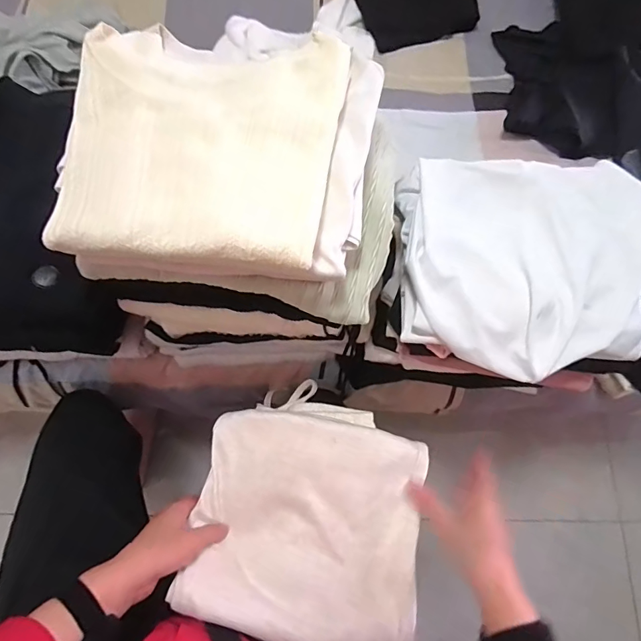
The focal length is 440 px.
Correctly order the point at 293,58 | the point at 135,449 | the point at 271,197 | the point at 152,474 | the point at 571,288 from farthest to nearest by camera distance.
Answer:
the point at 152,474
the point at 135,449
the point at 571,288
the point at 293,58
the point at 271,197

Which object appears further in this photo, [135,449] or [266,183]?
[135,449]

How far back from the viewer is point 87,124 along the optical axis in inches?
15.10

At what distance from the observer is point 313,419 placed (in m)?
0.504

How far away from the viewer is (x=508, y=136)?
85.4 centimetres

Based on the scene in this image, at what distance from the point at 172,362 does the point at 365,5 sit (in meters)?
0.823

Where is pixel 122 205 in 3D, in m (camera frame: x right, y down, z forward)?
(-0.158, -0.091, 0.350)

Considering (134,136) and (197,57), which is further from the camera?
(197,57)

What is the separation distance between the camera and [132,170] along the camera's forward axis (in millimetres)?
362

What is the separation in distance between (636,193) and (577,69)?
513 mm

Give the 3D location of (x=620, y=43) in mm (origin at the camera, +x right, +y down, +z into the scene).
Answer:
(567, -525, 848)

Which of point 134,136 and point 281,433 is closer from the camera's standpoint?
point 134,136

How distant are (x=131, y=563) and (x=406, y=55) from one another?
98.4 cm

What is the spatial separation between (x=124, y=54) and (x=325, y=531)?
51.0 centimetres

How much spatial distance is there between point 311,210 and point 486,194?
9.58 inches

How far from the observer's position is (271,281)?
0.401 metres

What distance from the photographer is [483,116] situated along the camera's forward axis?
863 millimetres

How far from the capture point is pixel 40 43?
2.646ft

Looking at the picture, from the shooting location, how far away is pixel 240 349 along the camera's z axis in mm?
618

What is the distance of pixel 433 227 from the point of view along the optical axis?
0.488m

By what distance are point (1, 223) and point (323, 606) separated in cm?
49.4

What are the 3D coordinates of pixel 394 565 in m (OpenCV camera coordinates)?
(0.080, 0.265, 0.477)

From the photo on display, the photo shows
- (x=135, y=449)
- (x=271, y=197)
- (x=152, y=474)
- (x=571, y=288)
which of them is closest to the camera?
(x=271, y=197)
